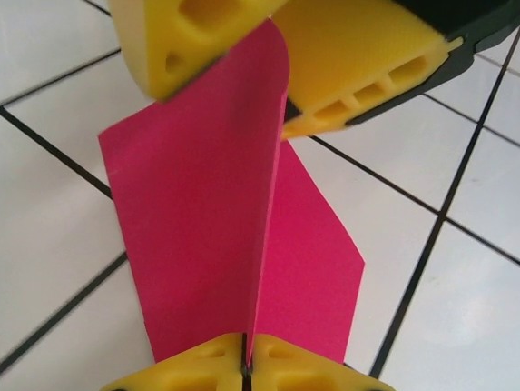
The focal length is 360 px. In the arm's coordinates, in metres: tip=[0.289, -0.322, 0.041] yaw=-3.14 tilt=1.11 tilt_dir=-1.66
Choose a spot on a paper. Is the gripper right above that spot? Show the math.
Paper: pixel (192, 163)
Spot straight below the gripper: (228, 380)
Gap right in the picture: about -0.020 m
Gap up in the picture: about 0.087 m
Picture right, in the arm's axes = (cos(yaw), sin(yaw)) = (cos(-3.14), sin(-3.14)) = (-1.000, -0.002)
Picture up, in the arm's axes = (-sin(yaw), cos(yaw)) = (0.002, -1.000)
Move = gap right * picture right + gap up * picture up = -0.020 * (-1.000, -0.002) + 0.087 * (0.002, -1.000) = (0.020, -0.087) m
Target = tip + move = (0.289, -0.322) + (0.020, -0.087) = (0.309, -0.409) m
Length of the move = sqrt(0.020^2 + (-0.087)^2) = 0.089 m
Lined up (within 0.02 m)? 0.089 >= 0.02, so no
